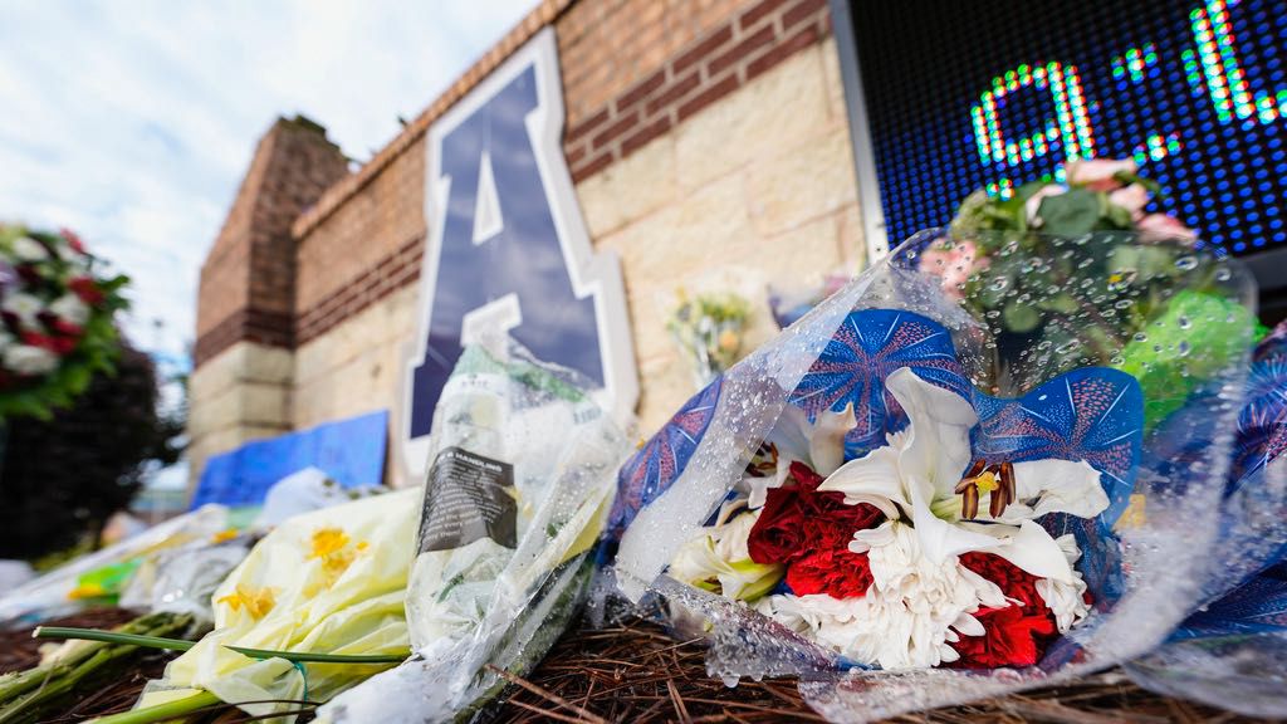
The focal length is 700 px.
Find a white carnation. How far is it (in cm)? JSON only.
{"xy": [896, 605], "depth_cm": 31.8}
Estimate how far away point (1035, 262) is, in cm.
33.9
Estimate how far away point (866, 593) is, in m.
0.323
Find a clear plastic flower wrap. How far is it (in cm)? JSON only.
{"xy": [952, 473], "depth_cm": 32.8}
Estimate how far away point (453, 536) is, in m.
0.380
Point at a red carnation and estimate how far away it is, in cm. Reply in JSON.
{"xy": [813, 536], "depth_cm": 33.9}
